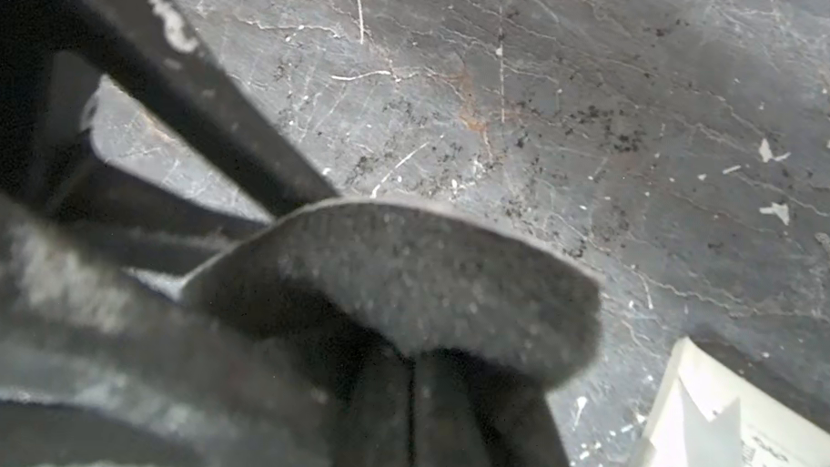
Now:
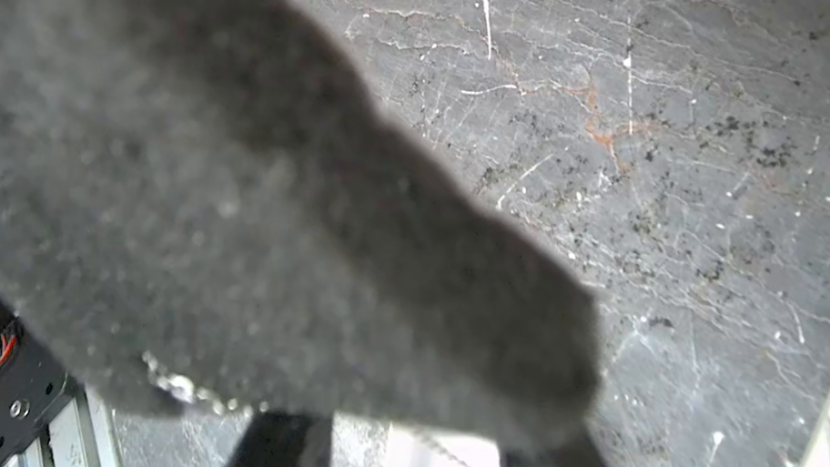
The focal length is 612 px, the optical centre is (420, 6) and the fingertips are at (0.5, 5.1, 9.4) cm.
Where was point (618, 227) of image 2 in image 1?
[491, 212]
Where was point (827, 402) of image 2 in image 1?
[674, 361]
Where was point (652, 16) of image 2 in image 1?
[521, 7]
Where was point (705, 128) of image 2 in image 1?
[570, 116]
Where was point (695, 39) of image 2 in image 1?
[561, 31]
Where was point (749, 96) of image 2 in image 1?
[607, 87]
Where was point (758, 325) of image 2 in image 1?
[615, 296]
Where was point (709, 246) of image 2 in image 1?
[573, 226]
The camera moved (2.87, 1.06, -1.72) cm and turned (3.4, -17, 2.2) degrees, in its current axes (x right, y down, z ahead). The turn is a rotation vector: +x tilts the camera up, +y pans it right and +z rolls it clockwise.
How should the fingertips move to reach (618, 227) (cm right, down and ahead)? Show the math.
In image 1: (491, 212)
Lens distortion: small
With the camera's turn undone = (491, 212) rotated by (-3.4, 17, -2.2) degrees = (702, 267)
Parallax in x = 702 - 618 = 84 px
Pixels from centre = 702 - 420 = 282 px
Depth = (focal length * move right - pixels from centre * move ahead) / parallax = (612 * 2.87 - 282 * (-1.72)) / 84 = (1756.44 - (-485.04)) / 84 = 2241.48 / 84 = 26.7 cm
Right of the camera: about 8.7 cm
Down from the camera: about 9.0 cm
Offset = (right, down, depth) - fingertips = (8.7, 9.0, 26.7) - (0.5, 5.1, 9.4) = (8.2, 3.9, 17.3) cm
Between the fingers? no
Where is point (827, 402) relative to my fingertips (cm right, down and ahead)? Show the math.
In image 1: (674, 361)
Lens distortion: small
With the camera's turn undone = (674, 361) rotated by (-3.4, 17, -2.2) degrees = (963, 476)
Parallax in x = 963 - 827 = 136 px
Pixels from centre = 963 - 420 = 543 px
Depth = (focal length * move right - pixels from centre * move ahead) / parallax = (612 * 2.87 - 543 * (-1.72)) / 136 = (1756.44 - (-933.96)) / 136 = 2690.4 / 136 = 19.8 cm
Right of the camera: about 13.2 cm
Down from the camera: about 12.0 cm
Offset = (right, down, depth) - fingertips = (13.2, 12.0, 19.8) - (0.5, 5.1, 9.4) = (12.7, 6.9, 10.4) cm
Between the fingers? no
